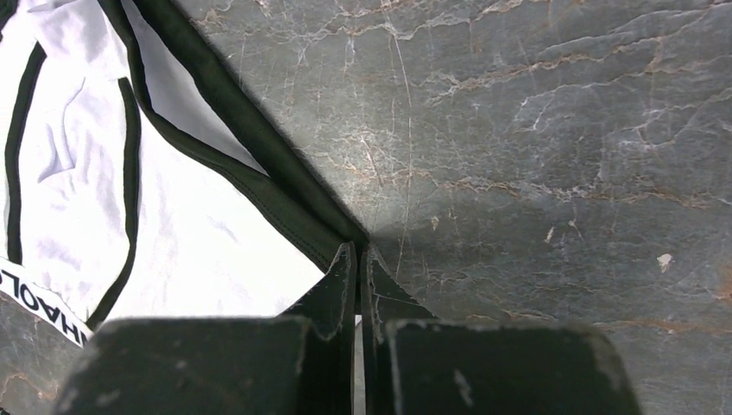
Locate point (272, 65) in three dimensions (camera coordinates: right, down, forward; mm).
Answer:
(-39, -60, 156)

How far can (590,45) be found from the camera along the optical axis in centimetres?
11.3

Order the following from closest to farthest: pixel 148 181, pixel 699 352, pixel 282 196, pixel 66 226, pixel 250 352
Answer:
pixel 250 352, pixel 699 352, pixel 282 196, pixel 148 181, pixel 66 226

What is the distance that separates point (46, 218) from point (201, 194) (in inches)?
5.12

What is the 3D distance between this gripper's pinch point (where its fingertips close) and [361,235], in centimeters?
0.7

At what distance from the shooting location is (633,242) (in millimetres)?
117

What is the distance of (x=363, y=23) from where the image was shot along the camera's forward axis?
0.139 metres

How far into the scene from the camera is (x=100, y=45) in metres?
0.190

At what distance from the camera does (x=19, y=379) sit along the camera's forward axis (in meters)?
0.289

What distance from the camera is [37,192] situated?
229mm

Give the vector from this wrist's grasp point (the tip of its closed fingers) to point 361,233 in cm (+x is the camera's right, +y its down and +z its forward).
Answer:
(0.0, -0.7, 0.3)

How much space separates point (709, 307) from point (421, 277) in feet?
0.291

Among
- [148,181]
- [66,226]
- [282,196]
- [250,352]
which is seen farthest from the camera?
[66,226]

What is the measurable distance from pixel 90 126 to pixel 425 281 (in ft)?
0.647

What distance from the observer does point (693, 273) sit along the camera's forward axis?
0.369 ft

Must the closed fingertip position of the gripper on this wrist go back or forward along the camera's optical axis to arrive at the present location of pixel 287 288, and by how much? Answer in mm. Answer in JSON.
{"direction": "forward", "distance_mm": 20}

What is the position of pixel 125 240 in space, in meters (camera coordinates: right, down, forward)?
(-0.134, 0.018, 0.207)

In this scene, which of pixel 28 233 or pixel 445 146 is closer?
pixel 445 146

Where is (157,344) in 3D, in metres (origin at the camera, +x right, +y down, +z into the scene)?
(-0.018, 0.012, 0.033)

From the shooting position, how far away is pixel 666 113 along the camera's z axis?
4.27 inches

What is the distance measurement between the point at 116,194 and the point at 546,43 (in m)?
0.216

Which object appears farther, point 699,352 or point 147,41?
point 147,41

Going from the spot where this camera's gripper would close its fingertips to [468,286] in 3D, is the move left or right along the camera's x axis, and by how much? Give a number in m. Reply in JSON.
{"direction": "right", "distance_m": 0.041}

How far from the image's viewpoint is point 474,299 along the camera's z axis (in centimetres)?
14.0

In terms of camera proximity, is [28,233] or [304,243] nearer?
[304,243]

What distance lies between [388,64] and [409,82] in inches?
0.42
